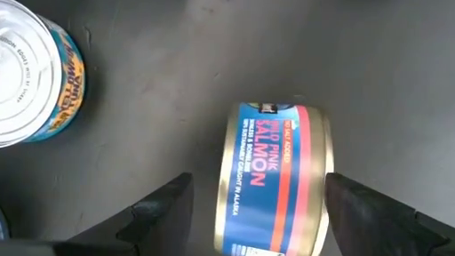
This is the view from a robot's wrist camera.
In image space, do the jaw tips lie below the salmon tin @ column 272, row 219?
no

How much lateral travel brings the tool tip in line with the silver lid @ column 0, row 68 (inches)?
left 5.3 inches

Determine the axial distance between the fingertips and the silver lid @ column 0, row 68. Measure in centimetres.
6.4 centimetres

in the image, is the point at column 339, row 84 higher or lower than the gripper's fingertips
higher

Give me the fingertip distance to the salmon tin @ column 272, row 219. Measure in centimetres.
1.9 centimetres

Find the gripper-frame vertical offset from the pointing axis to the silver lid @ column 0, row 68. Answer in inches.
up 1.4 inches

